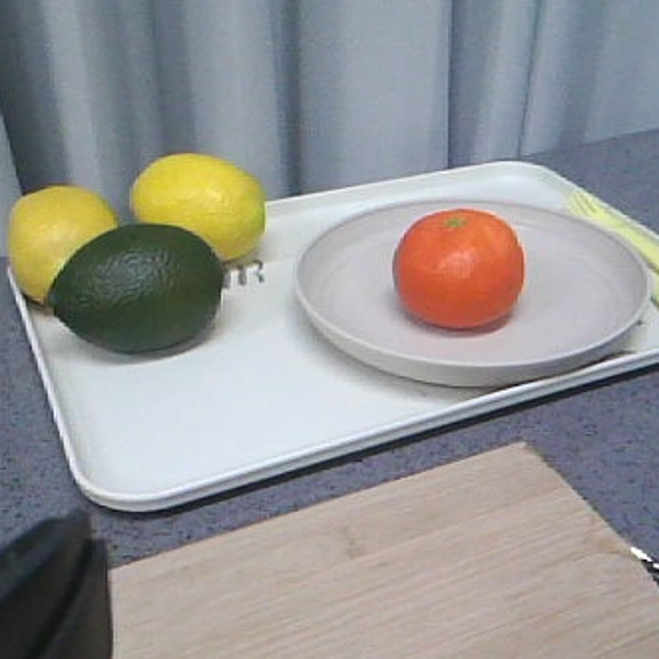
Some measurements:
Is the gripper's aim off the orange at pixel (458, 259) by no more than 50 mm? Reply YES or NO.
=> NO
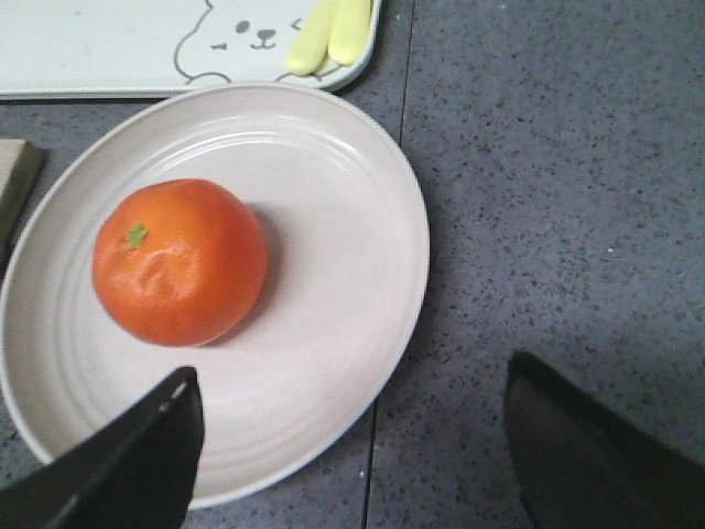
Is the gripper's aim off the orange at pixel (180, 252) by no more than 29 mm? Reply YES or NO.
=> NO
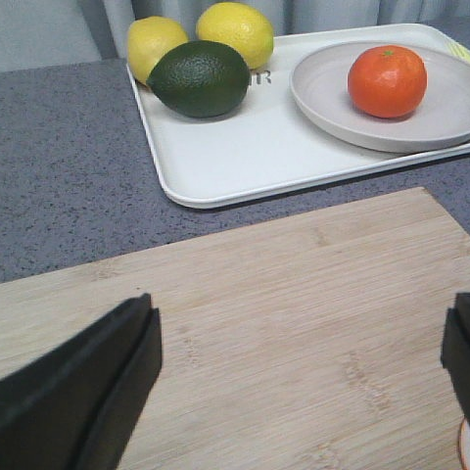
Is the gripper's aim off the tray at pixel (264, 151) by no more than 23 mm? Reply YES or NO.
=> NO
